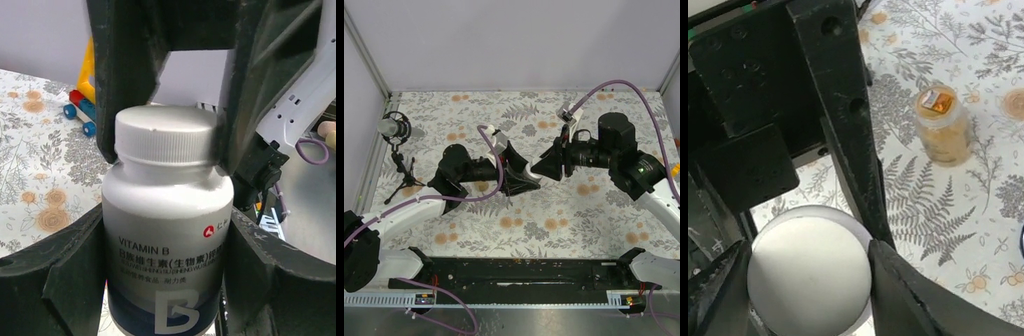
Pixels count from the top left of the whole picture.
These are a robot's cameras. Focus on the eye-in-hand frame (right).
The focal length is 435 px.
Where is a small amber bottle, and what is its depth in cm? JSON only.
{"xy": [942, 124], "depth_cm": 40.0}
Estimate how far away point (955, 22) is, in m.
0.54
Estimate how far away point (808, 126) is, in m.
0.20
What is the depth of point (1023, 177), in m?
0.44
